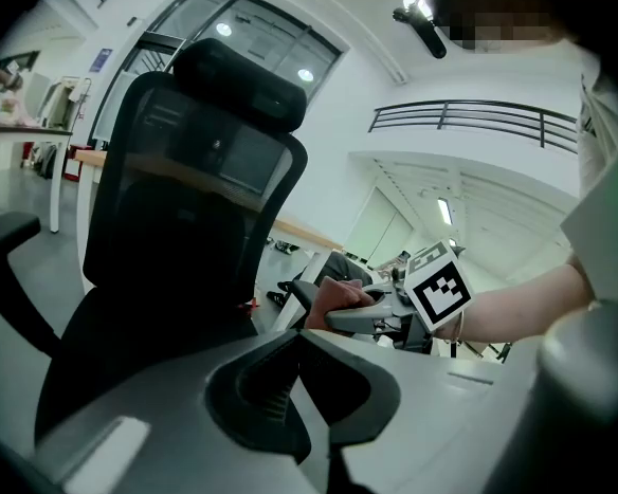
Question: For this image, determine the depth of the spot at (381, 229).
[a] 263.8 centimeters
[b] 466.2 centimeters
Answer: b

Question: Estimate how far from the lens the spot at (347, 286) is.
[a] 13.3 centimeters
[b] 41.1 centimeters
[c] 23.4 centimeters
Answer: c

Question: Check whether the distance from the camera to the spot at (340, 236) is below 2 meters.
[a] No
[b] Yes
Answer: a

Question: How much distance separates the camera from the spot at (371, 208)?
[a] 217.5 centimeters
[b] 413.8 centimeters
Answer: b

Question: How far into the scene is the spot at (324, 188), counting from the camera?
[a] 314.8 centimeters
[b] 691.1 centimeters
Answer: a

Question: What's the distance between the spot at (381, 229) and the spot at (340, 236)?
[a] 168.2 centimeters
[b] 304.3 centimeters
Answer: a

